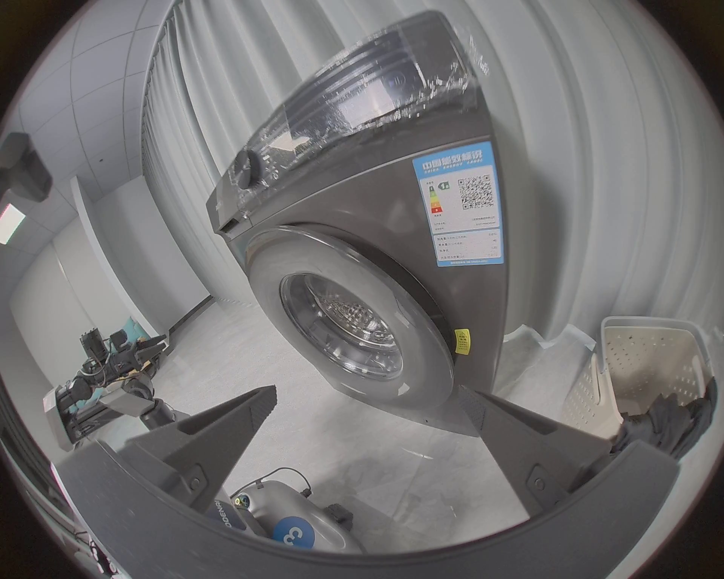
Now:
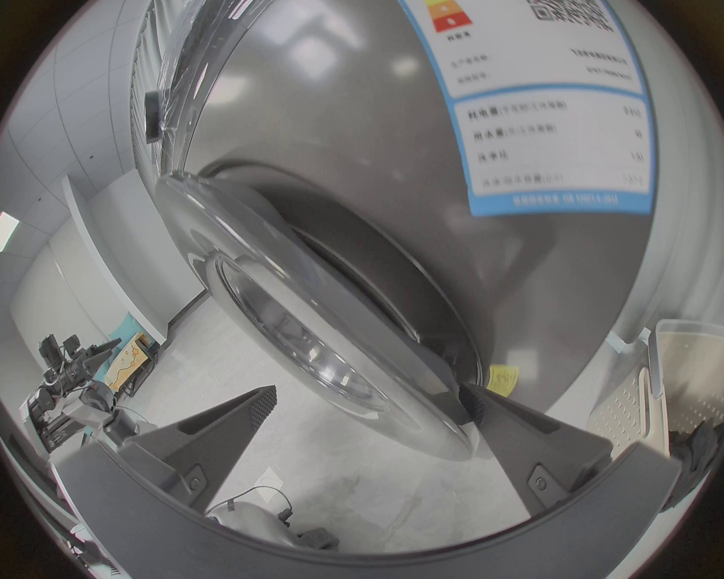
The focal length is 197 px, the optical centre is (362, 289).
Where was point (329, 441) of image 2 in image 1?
[340, 430]
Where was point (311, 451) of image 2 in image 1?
[324, 440]
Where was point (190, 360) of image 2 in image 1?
[196, 365]
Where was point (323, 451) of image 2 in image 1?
[335, 438]
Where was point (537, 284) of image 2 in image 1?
[465, 288]
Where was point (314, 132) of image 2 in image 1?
[386, 230]
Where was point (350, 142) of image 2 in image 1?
[400, 238]
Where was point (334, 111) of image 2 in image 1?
[396, 226]
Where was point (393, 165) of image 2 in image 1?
[415, 248]
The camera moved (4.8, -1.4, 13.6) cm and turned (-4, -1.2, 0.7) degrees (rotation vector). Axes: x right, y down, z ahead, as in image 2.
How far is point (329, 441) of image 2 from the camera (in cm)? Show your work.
Same point in image 1: (340, 430)
Lens distortion: too large to triangulate
Estimated depth: about 54.7 cm
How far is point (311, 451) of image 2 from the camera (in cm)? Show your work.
Same point in image 1: (324, 440)
Lens distortion: too large to triangulate
Estimated depth: about 53.4 cm
